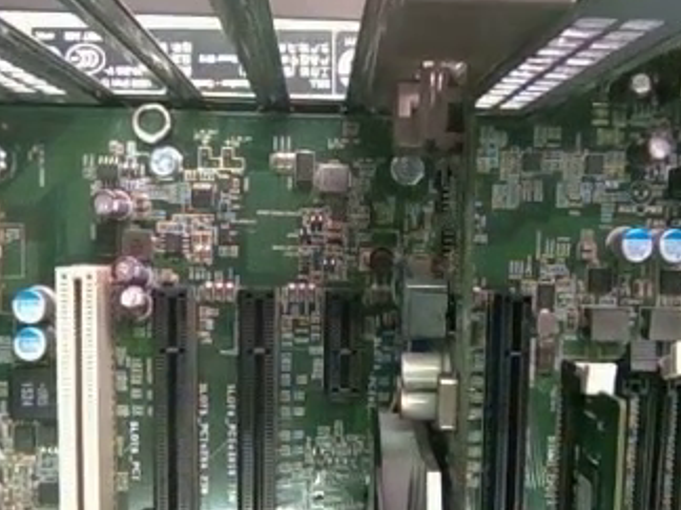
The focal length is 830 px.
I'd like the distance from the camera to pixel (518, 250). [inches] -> 8
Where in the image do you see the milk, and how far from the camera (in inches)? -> no milk in view
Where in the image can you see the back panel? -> (417, 11)
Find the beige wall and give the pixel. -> beige wall not visible
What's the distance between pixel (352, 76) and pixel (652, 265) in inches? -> 4
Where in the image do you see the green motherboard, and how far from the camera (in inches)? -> (335, 328), 8 inches
